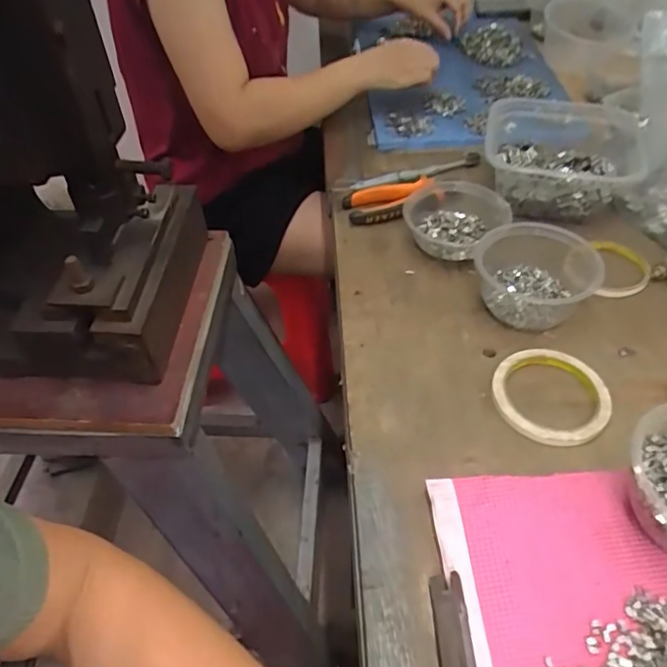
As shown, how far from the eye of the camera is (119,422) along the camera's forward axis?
0.53m

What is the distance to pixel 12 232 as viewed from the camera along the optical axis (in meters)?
0.49

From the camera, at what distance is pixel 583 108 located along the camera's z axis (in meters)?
0.73

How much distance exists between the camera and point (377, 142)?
0.77 m

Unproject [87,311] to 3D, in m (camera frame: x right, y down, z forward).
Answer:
(-0.223, -0.020, 0.503)

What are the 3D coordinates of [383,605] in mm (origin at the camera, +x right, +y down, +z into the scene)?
(34, 186, 379)

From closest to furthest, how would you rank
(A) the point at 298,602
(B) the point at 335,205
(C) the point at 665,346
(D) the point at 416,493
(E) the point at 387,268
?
1. (D) the point at 416,493
2. (C) the point at 665,346
3. (E) the point at 387,268
4. (B) the point at 335,205
5. (A) the point at 298,602

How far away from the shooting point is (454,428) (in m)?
0.47

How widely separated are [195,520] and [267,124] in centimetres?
52.4

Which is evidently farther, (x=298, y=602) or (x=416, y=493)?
(x=298, y=602)

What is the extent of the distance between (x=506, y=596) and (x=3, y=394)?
497 millimetres

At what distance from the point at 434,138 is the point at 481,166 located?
8.3 cm

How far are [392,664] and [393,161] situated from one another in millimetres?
590

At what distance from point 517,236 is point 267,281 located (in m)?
0.73

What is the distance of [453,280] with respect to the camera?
23.12 inches

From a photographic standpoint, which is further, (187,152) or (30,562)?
(187,152)

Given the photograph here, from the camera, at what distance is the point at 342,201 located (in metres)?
0.69

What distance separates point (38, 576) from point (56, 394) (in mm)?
275

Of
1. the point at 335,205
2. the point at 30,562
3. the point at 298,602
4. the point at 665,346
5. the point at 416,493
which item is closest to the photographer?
the point at 30,562

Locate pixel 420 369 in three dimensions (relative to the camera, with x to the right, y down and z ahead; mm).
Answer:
(81, 34, 515)

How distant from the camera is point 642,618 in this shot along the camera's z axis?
356 mm

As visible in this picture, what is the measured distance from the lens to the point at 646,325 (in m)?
0.55
